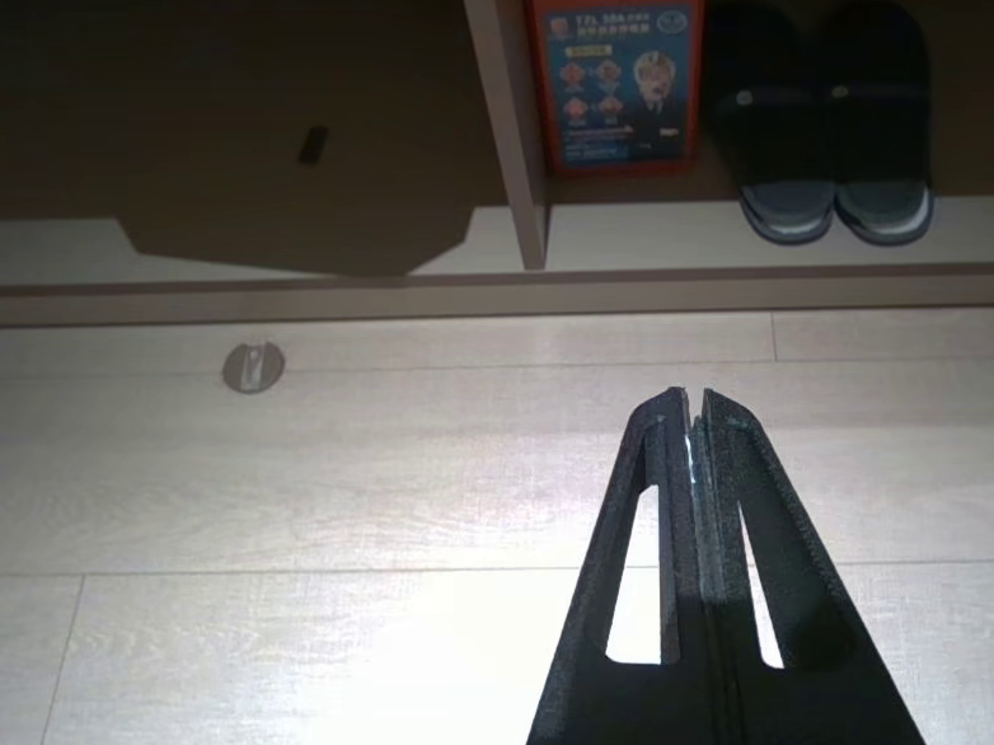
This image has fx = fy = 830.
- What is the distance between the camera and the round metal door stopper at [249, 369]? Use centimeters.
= 78.4
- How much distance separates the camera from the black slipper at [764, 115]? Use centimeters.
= 74.7
